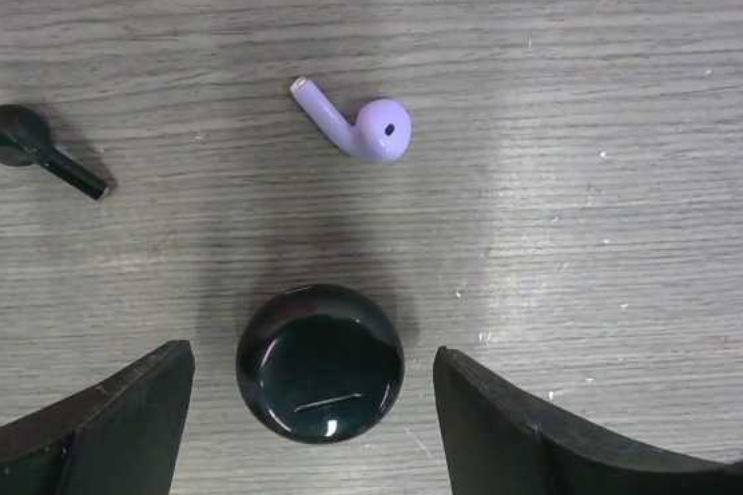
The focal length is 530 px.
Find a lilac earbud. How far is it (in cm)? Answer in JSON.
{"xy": [378, 139], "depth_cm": 13.1}
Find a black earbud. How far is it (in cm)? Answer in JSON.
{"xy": [14, 133], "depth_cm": 12.9}
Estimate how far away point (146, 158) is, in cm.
14.2
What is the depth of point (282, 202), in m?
0.15
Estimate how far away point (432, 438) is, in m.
0.18
